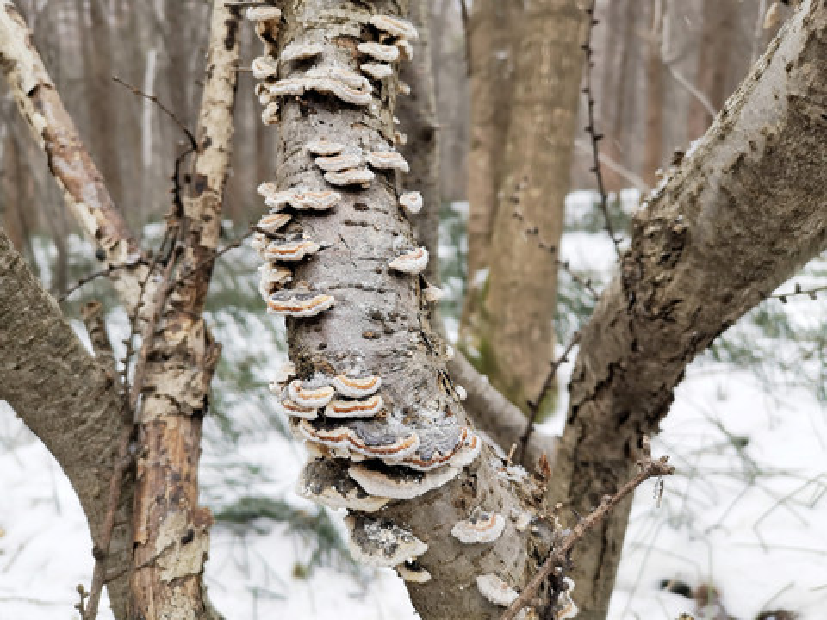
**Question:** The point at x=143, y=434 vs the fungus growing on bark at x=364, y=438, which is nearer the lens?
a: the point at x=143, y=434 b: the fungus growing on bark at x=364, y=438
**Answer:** b: the fungus growing on bark at x=364, y=438

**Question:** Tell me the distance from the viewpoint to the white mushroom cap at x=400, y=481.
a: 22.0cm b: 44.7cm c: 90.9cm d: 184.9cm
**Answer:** b: 44.7cm

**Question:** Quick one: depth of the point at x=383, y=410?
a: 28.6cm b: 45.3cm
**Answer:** b: 45.3cm

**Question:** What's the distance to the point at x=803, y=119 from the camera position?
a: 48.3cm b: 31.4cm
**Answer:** a: 48.3cm

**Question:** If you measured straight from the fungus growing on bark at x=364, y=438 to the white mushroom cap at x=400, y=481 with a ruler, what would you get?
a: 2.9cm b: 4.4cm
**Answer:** a: 2.9cm

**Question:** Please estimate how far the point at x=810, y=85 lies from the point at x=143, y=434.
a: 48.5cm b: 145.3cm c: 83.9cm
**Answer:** a: 48.5cm

